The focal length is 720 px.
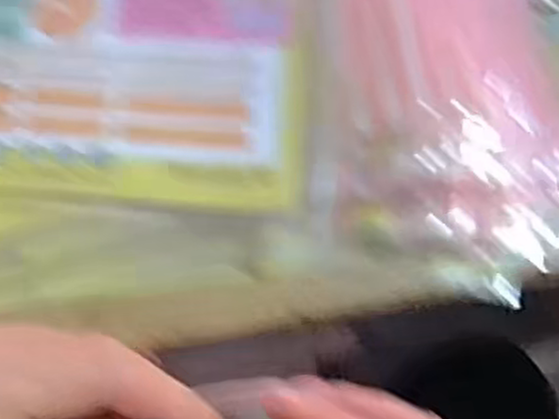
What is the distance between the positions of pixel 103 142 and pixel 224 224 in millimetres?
64

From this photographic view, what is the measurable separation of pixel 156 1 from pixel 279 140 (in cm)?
9.0

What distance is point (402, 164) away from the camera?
31.2cm

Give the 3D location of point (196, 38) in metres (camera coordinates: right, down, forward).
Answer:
(-0.039, -0.078, 0.326)

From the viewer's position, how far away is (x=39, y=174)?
0.973ft

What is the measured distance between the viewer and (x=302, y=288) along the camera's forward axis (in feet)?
1.04

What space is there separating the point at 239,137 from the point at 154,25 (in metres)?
0.07

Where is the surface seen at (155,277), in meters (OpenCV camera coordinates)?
(-0.055, 0.030, 0.311)

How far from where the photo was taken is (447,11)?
33.1 centimetres

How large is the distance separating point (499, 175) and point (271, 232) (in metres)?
0.10

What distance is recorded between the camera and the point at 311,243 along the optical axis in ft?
1.03

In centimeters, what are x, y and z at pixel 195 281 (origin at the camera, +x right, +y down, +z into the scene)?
(-3.8, 3.1, 31.5)

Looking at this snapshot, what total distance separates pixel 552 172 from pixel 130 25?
198 millimetres

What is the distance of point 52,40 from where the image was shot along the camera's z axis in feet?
1.04

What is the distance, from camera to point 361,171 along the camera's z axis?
1.022ft

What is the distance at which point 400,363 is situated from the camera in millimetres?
736

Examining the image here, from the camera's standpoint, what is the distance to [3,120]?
29.9cm

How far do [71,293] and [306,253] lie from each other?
10.3 centimetres
